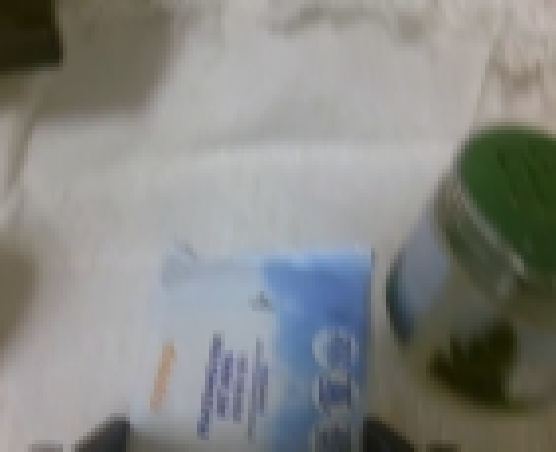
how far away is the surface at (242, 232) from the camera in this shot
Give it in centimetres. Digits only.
20.7
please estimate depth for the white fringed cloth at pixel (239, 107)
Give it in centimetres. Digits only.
24.2
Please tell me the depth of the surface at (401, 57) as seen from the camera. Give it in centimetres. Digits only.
23.7
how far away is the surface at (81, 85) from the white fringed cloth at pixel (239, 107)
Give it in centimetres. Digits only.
8.6
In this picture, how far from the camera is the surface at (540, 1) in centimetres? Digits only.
23.5
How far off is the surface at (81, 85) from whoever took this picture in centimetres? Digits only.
23.3
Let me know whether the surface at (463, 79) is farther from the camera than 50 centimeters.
No.
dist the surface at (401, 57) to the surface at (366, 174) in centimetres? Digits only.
6.8
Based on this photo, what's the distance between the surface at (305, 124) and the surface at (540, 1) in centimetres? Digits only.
17.2
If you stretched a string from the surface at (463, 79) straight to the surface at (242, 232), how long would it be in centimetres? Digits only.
15.3
